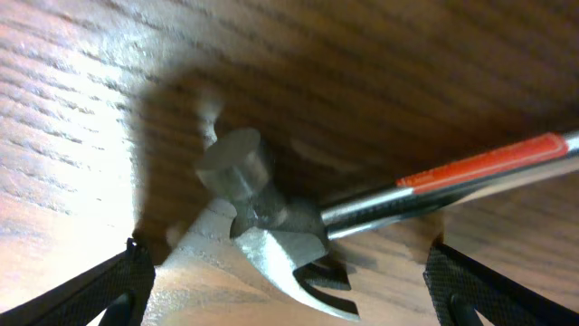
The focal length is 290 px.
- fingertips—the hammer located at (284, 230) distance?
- 32 mm
